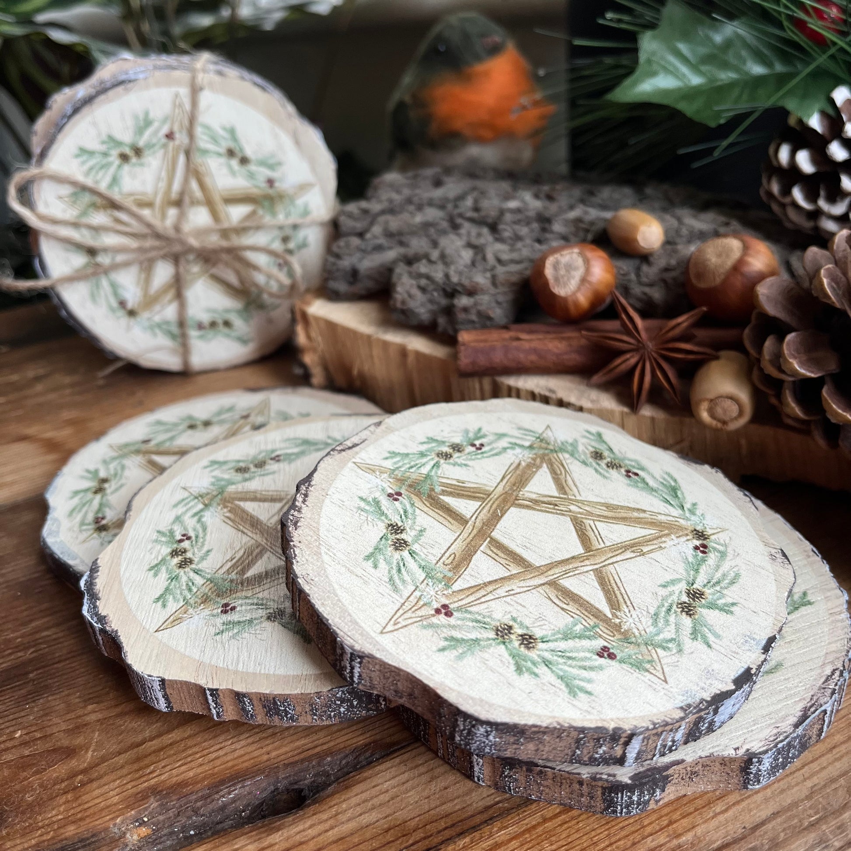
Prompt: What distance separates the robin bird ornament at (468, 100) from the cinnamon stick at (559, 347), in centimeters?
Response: The distance is about 11.9 cm.

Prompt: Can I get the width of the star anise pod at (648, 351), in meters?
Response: I'd put it at 0.032 m.

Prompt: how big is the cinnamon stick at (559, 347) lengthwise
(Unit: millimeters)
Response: 73 mm, roughly.

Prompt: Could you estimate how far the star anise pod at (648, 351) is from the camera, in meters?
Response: Roughly 0.295 m.

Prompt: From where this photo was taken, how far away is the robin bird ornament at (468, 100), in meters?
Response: Depth: 0.384 m.

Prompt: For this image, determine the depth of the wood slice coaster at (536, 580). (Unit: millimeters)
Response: Estimated at 244 mm.

